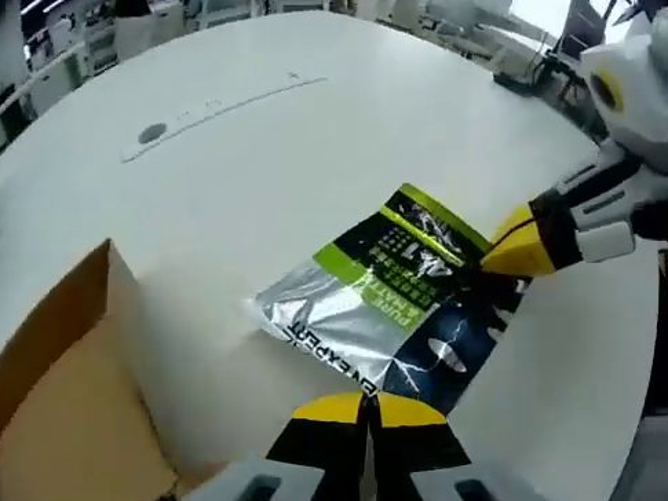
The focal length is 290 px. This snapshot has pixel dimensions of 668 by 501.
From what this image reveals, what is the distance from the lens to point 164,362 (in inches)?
6.03

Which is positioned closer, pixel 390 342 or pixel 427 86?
pixel 390 342

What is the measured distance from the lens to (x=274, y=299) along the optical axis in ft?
0.497

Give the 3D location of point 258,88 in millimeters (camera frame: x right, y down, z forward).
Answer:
(-111, -221, 347)

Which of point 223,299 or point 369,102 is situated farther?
point 369,102

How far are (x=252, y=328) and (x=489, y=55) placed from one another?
2.827 metres

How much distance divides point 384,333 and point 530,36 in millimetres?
4270

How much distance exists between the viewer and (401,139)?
0.292 metres

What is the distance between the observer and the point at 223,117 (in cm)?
30.3

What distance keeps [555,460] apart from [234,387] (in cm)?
22.2

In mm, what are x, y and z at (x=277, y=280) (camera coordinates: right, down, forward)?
(-38, 19, 191)

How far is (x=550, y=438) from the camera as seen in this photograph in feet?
0.416

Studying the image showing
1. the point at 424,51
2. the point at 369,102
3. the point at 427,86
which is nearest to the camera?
the point at 369,102

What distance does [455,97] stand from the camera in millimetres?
387

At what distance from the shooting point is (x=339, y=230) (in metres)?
0.216

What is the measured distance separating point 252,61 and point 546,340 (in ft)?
1.843

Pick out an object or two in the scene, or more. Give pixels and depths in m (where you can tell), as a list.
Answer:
- foil pouch (379,299): 0.157 m
- open brown cardboard shoe box (62,409)
- large round white table (262,134): 0.283 m

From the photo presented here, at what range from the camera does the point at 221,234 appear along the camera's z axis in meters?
0.209
